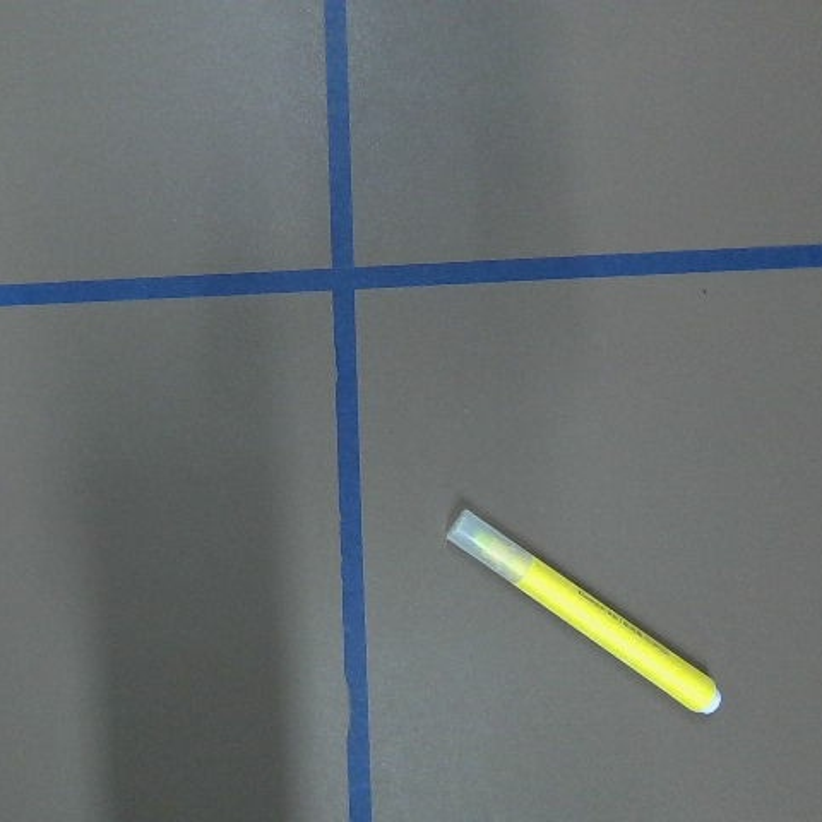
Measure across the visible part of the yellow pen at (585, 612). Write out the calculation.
Physical size ≈ 13.6 cm
Edges: (456, 522), (718, 706)
Size in the image = √((718 - 456)² + (706 - 522)²) = 320 px
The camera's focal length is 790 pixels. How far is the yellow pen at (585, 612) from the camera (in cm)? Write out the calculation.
Depth = focal length · physical size / size in the image = 790 · 13.6 / 320 = 33.6 cm
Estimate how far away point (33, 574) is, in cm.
36.7
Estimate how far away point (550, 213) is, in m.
0.35
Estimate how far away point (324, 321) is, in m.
0.36
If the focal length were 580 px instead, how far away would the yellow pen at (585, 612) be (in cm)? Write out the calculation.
Depth = focal length · physical size / size in the image = 580 · 13.6 / 320 = 24.6 cm
